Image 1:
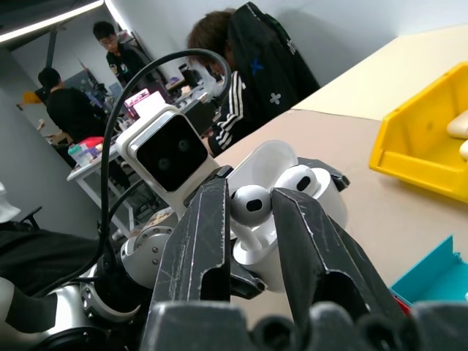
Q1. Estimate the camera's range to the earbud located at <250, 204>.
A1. 10.1 cm

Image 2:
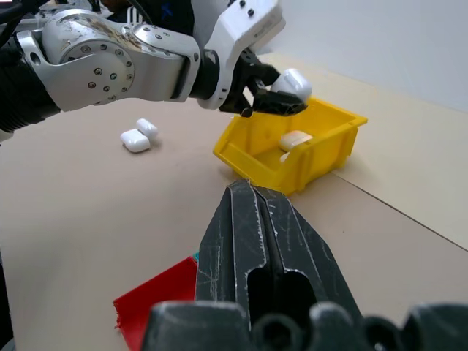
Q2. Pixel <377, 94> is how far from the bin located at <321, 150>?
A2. 40.1 cm

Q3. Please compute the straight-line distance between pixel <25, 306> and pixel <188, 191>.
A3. 19.9 cm

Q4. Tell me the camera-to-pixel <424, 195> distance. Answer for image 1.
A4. 30.6 cm

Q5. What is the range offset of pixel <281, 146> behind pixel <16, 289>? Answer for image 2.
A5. 18.5 cm

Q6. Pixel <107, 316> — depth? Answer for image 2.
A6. 24.2 cm

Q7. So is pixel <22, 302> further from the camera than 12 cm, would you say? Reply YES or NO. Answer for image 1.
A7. YES

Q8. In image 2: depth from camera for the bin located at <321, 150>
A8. 35.6 cm

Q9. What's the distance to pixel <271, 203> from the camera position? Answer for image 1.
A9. 10.3 cm

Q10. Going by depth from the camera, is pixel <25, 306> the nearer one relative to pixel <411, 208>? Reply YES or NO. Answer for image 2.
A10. YES

